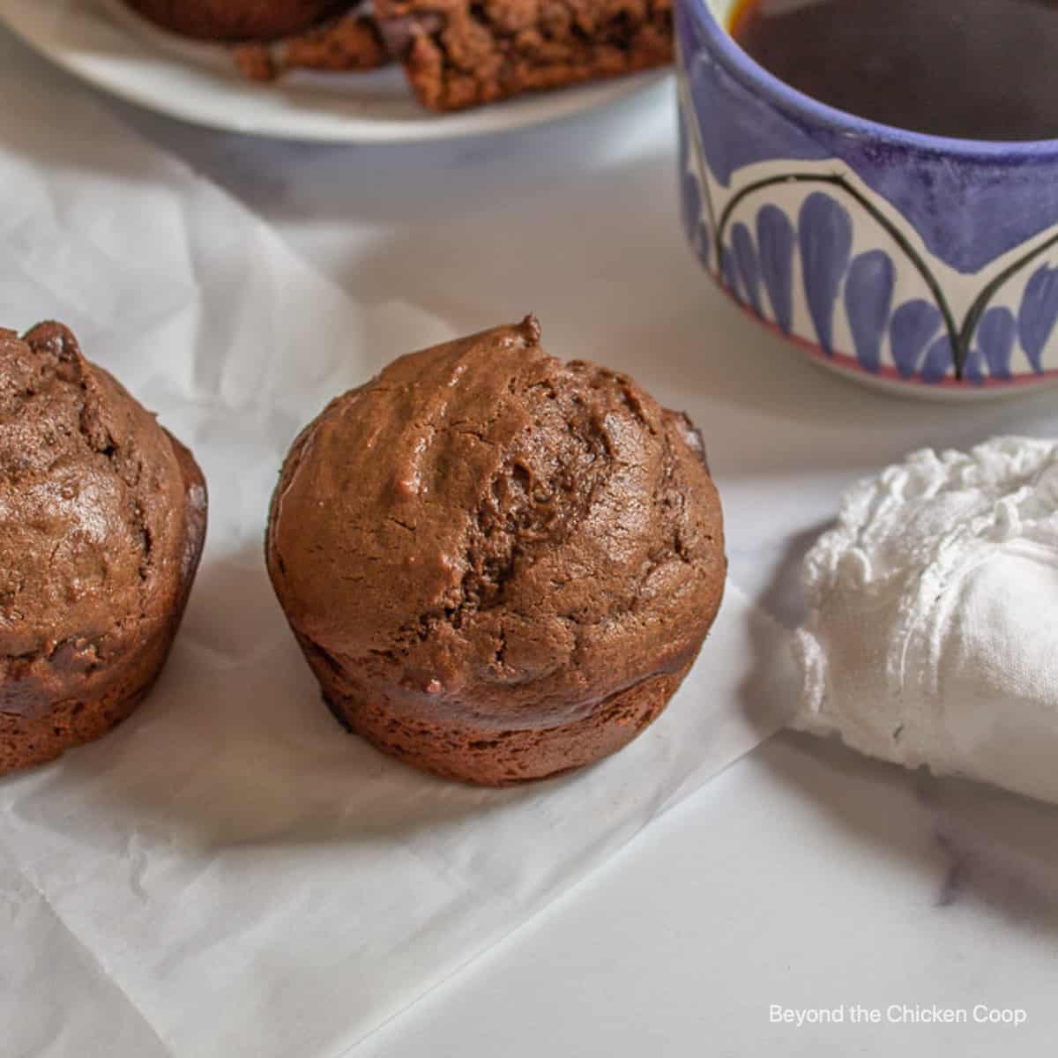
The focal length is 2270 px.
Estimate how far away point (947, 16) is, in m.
0.393
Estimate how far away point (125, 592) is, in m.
0.365
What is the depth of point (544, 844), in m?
0.375
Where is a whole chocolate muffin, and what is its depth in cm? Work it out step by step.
Pixel: (498, 559)
Edge pixels: (273, 502), (714, 609)
Apparent size = sqrt((714 - 273)**2 + (609 - 502)**2) = 454 px
Actual size ~ 7.2 cm
Depth = focal length * actual size / apparent size = 2270 * 7.2 / 454 = 36.0 cm
